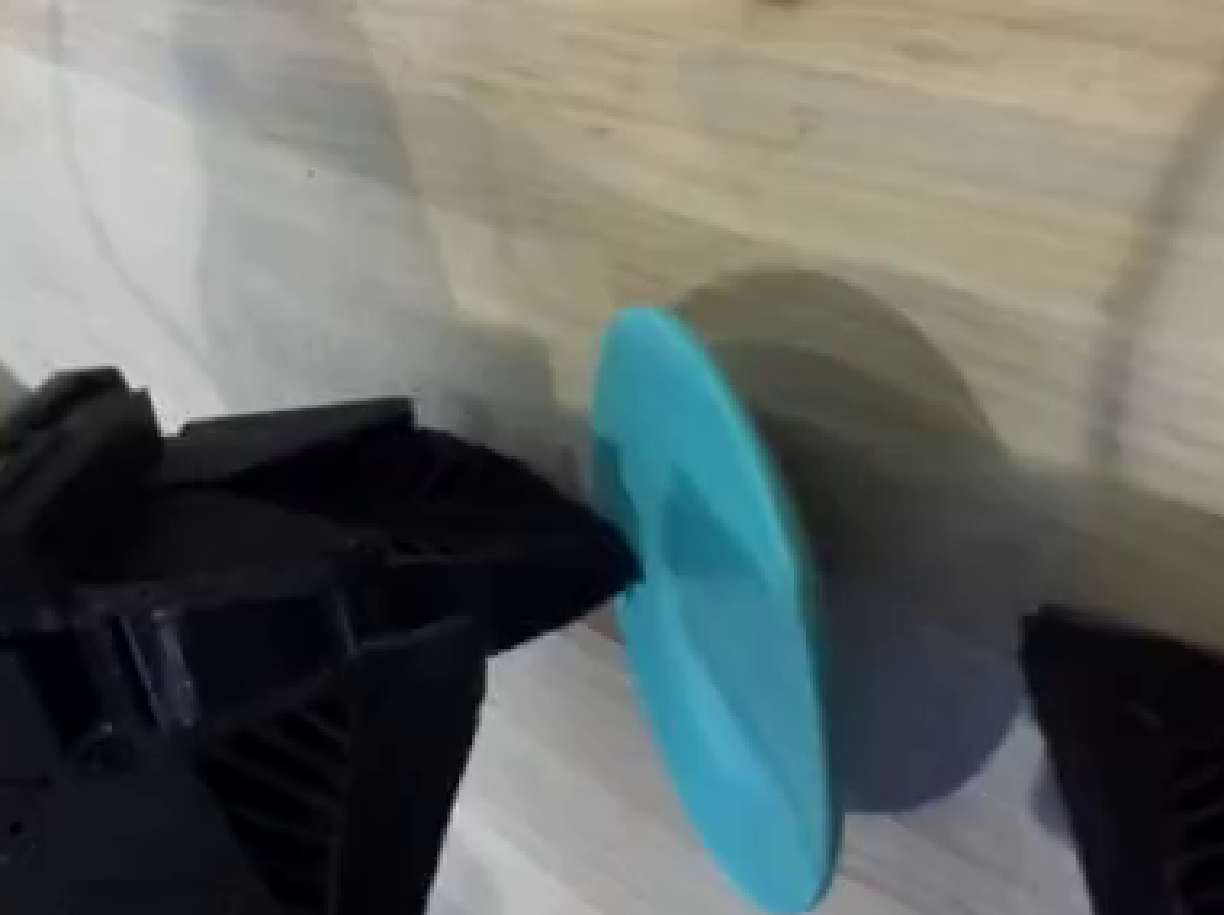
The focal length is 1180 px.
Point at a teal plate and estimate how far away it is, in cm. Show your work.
Position in the image: (718, 608)
Edge pixels: (644, 309), (795, 914)
Apparent size = sqrt((795 - 644)^2 + (914 - 309)^2) = 624 px
True size ≈ 10.8 cm
Distance = focal length * true size / apparent size = 1180 * 10.8 / 624 = 20.4 cm
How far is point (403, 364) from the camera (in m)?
0.303
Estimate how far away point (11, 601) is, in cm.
19.5
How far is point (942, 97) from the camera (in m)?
0.185
